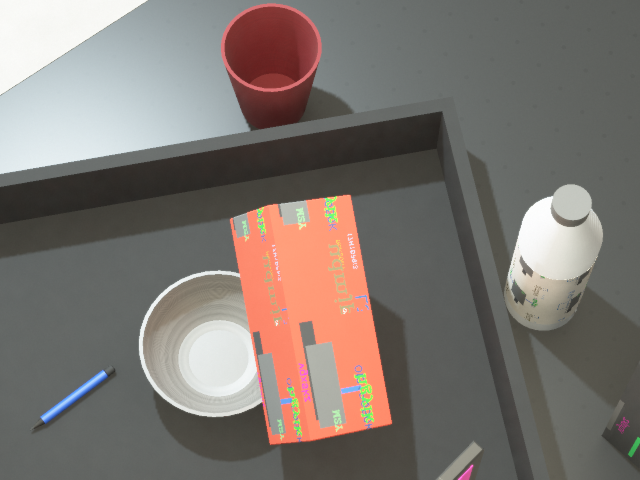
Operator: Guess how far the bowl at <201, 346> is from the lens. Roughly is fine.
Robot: It's 1.5 meters away.
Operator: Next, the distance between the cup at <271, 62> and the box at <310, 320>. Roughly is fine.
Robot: 0.3 meters or so.
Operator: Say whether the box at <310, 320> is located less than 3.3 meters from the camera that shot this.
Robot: yes
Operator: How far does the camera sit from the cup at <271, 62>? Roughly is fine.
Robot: The cup at <271, 62> sits about 1.6 meters away.
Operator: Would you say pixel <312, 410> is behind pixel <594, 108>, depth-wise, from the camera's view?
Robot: no
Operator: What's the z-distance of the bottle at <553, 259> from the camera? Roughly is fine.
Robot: Estimated at 1.4 meters.
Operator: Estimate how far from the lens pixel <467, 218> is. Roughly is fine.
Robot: 1.5 meters from the camera.
